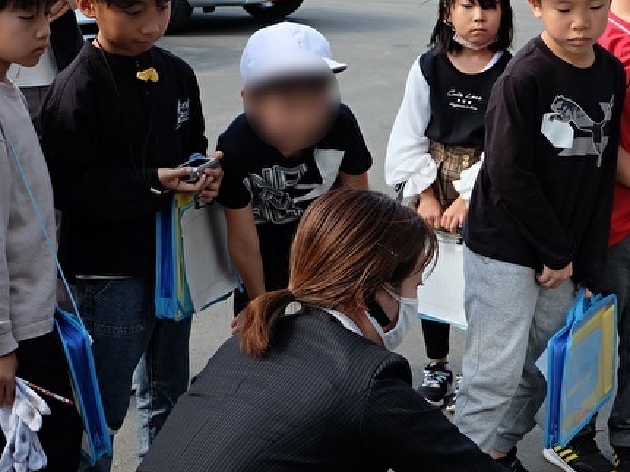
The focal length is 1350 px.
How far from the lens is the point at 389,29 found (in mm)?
13413

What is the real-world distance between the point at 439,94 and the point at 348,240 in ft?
6.02

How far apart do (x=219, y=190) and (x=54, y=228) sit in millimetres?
541

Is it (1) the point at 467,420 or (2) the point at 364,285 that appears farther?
(1) the point at 467,420

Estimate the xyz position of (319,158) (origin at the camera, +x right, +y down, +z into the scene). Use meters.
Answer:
(0.01, -0.21, 3.77)

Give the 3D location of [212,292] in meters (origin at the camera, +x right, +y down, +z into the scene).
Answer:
(-0.28, 0.16, 3.70)

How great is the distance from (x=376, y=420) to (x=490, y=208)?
1320mm

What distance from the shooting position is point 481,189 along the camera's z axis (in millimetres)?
3697

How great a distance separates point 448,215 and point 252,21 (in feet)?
33.7

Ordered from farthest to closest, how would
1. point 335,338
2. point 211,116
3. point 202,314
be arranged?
1. point 211,116
2. point 202,314
3. point 335,338

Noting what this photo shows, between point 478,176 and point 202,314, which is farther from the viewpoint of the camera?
point 202,314

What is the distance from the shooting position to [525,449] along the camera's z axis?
175 inches

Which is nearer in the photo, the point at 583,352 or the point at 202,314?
the point at 583,352

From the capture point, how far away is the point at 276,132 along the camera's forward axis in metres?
3.66

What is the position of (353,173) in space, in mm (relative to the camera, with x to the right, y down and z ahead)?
(109, -178, 3843)

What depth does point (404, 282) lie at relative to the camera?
106 inches

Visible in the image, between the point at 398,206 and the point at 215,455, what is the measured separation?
24.3 inches

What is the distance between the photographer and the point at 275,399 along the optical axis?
2.48m

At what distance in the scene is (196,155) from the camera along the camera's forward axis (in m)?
3.60

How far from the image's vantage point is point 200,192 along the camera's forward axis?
352cm

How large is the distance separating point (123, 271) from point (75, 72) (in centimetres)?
52

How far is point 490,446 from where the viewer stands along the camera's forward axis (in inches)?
147

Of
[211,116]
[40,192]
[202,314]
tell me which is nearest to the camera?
[40,192]
